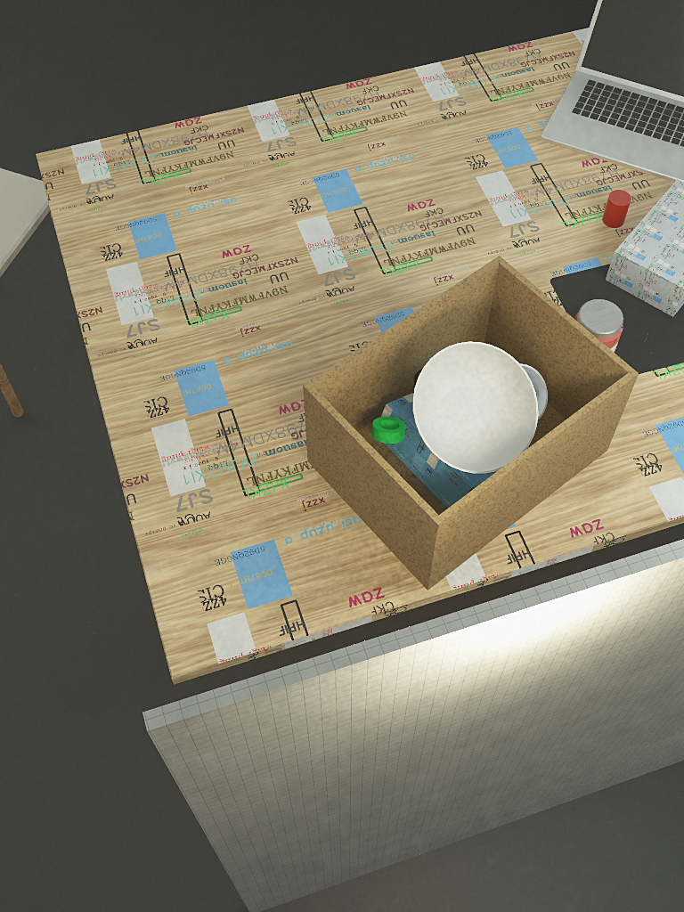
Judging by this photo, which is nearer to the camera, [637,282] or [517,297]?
[517,297]

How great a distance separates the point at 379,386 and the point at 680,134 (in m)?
0.925

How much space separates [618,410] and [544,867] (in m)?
1.100

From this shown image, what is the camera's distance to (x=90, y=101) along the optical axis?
3424mm

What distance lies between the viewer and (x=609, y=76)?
219.4 cm

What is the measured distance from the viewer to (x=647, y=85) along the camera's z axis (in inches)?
85.56

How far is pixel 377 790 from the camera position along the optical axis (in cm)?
157.4

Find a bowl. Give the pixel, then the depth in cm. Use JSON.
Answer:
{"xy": [475, 407], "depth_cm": 159.5}

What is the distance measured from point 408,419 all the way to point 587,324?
1.121ft

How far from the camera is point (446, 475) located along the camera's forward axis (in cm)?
162.8

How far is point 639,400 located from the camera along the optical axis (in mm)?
1790

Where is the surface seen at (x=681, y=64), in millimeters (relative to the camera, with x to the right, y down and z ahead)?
(696, -802, 2134)

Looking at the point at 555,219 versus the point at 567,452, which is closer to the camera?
the point at 567,452

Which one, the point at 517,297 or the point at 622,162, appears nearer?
the point at 517,297

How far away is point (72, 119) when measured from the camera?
3378 millimetres

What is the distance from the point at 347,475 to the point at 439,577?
211mm

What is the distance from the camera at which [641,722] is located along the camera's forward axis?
5.912 ft

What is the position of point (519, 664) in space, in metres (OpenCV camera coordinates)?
(0.215, 0.253, 1.263)
